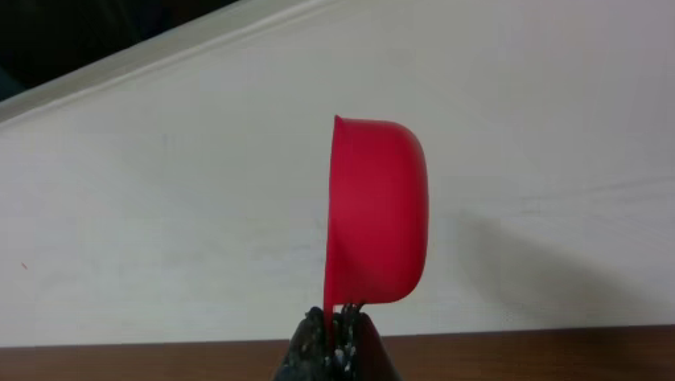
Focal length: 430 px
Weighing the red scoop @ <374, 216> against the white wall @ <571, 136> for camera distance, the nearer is the red scoop.
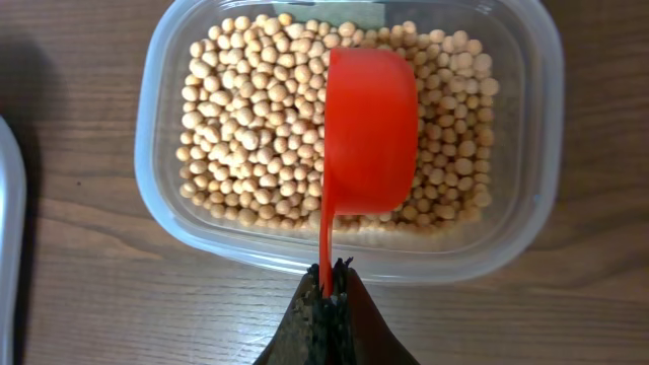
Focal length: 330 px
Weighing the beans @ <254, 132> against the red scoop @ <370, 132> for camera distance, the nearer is the red scoop.
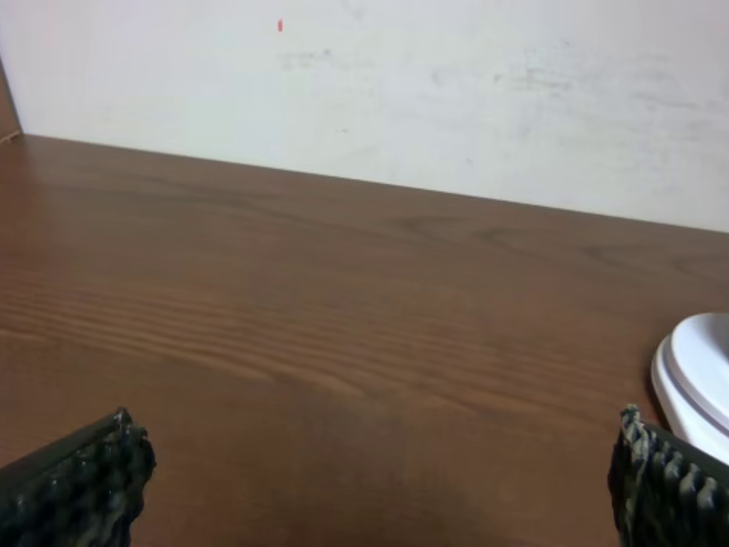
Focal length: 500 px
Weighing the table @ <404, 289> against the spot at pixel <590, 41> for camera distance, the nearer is the table @ <404, 289>.
